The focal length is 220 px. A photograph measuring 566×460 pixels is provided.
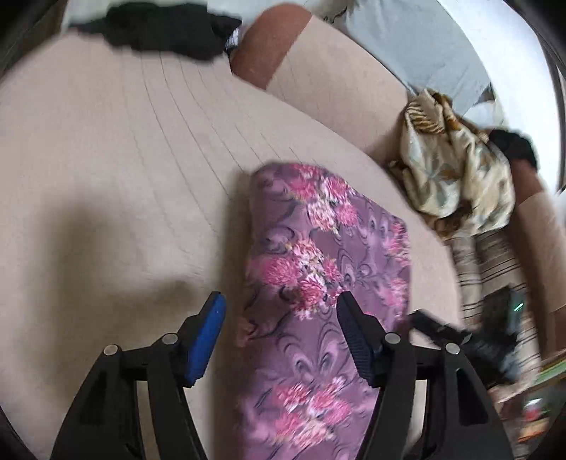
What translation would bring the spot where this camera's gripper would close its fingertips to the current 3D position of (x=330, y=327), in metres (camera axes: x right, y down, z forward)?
(0.036, 0.032, 0.017)

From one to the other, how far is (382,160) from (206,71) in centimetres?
48.0

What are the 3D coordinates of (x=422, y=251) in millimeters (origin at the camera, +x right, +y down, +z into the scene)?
(323, 32, 421)

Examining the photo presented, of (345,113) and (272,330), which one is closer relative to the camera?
(272,330)

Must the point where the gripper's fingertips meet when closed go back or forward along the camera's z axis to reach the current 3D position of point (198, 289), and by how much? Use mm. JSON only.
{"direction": "forward", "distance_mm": 22}

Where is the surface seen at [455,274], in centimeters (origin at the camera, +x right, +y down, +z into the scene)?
(55.0, 11.7, 51.6)

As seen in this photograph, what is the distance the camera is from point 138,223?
5.68 inches

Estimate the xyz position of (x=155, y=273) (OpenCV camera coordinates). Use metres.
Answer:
(-0.093, 0.027, 0.138)

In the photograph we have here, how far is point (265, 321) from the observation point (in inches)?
5.04

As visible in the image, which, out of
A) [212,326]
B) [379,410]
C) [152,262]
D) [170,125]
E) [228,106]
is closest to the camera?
[379,410]

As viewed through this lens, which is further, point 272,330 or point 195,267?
point 195,267

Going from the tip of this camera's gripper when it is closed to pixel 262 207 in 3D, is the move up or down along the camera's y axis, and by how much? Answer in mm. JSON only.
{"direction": "up", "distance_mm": 57}

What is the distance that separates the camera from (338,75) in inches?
14.37

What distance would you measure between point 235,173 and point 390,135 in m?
0.448

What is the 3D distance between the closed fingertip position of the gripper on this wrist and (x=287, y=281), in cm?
1.3

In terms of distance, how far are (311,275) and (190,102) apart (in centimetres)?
26.5

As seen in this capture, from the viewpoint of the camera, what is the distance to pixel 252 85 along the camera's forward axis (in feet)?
1.193

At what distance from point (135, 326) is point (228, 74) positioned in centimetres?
43.5

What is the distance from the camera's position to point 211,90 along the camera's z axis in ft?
0.886

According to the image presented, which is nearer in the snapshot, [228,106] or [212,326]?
[212,326]

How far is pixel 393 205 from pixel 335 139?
192 mm

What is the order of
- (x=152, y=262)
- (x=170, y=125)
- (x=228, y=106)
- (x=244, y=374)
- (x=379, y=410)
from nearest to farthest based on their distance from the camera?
(x=379, y=410), (x=244, y=374), (x=152, y=262), (x=170, y=125), (x=228, y=106)

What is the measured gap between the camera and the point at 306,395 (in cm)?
11.9

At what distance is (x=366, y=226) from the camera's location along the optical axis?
223mm

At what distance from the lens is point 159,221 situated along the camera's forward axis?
15.5cm

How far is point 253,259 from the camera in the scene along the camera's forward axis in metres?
0.147

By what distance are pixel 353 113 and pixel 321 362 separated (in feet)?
1.633
